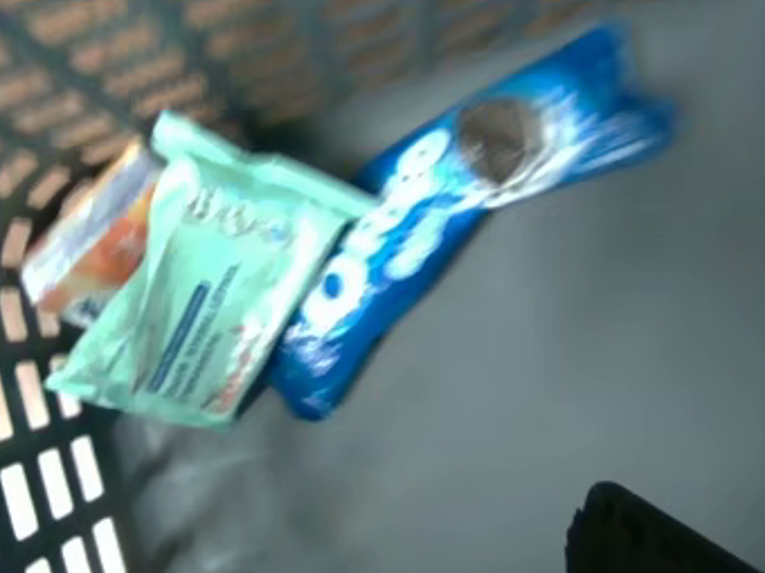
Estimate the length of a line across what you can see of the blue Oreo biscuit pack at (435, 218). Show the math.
True size ≈ 17.4 cm
Edges: (276, 346), (629, 63)
Size in pixels = √((629 - 276)² + (346 - 63)²) = 452 px
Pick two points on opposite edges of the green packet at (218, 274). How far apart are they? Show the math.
True size ≈ 10.8 cm
Edges: (159, 417), (269, 156)
Size in pixels = √((269 - 159)² + (417 - 156)²) = 283 px
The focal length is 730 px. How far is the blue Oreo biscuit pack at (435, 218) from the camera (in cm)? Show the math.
Depth = focal length · true size / size in pixels = 730 · 17.4 / 452 = 28.1 cm
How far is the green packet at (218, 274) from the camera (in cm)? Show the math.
Depth = focal length · true size / size in pixels = 730 · 10.8 / 283 = 27.9 cm
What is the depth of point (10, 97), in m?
0.222
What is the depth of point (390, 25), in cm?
24.4
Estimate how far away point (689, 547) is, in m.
0.073
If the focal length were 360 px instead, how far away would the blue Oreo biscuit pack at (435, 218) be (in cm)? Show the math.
Depth = focal length · true size / size in pixels = 360 · 17.4 / 452 = 13.9 cm
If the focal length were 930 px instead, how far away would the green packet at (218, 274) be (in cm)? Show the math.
Depth = focal length · true size / size in pixels = 930 · 10.8 / 283 = 35.5 cm
